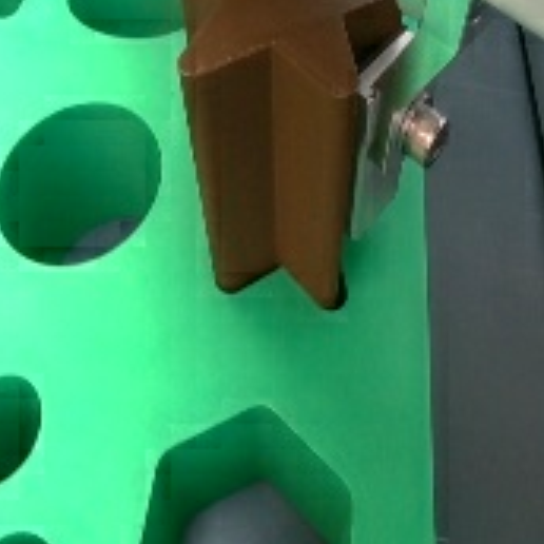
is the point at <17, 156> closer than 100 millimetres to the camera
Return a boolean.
false

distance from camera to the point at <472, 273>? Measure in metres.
0.206 metres

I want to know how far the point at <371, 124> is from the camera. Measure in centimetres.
10.8 centimetres

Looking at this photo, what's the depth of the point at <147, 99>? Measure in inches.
6.9 inches

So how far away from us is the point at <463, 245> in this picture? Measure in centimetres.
21.1 centimetres

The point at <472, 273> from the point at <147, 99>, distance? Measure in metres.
0.141 metres

